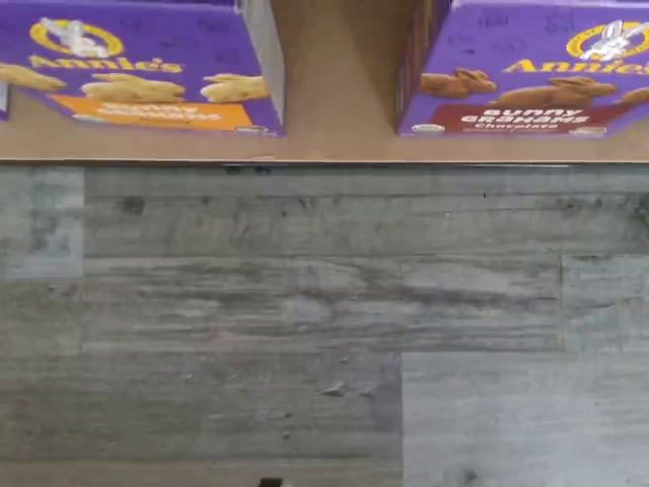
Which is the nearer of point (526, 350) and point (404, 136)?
point (404, 136)

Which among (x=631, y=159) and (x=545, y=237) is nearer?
(x=631, y=159)

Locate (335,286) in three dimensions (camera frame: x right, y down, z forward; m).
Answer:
(0.001, 0.025, 0.480)

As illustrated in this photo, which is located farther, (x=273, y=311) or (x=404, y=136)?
(x=273, y=311)

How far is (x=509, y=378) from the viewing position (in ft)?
1.565

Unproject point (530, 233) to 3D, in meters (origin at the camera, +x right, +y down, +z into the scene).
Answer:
(0.155, -0.016, 0.481)

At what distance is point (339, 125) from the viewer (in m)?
0.414

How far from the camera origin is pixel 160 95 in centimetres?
31.8

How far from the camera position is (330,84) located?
414mm

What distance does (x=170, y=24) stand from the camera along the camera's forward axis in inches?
8.91

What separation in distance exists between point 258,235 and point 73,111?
16.5 cm

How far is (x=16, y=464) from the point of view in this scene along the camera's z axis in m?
0.476

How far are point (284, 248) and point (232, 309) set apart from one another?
0.063m

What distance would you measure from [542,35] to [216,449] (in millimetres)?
377

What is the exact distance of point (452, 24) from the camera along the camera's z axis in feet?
0.748

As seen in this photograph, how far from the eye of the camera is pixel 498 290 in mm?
479

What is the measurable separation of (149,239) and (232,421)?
0.156 metres

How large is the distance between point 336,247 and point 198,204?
0.373 ft

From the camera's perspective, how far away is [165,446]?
1.561 ft

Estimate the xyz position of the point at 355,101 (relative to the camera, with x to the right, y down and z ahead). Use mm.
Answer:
(15, -103, 414)
